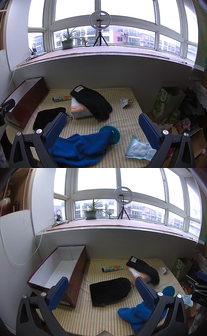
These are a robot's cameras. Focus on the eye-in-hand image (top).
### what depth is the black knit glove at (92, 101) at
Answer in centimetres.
30.0

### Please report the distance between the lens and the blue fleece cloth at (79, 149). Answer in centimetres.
17.7

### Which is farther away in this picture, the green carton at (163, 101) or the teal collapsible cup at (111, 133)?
green carton

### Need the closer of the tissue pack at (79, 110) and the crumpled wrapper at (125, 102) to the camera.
tissue pack

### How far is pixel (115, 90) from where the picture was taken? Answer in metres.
0.460

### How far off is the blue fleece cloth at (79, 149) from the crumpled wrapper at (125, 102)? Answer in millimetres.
254

